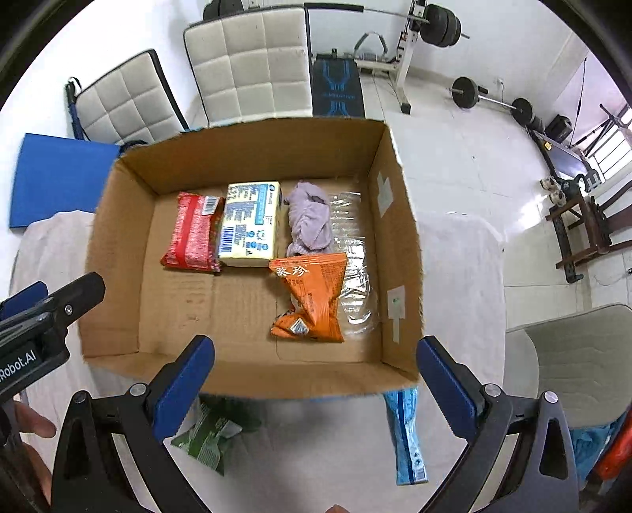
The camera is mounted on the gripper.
> what depth is the point at column 461, row 120 at
In millimetres, please. No need to be exact.
1283 mm
> What's the camera's distance to the point at column 240, row 115? In millimetres, please. No need to be exact.
732 mm
> Depth reading at the point at column 276, row 345? In millimetres, please. No need to be exact.
258 mm
> depth of the point at column 203, row 370
In millimetres, please. No need to be exact.
91 mm
> Is the camera more than 480 mm away from the point at column 129, row 272? (Y/N)
N
> How far does the point at column 290, row 463 lie from the point of view of this shot? In millimetres, please. No need to be exact.
217 mm
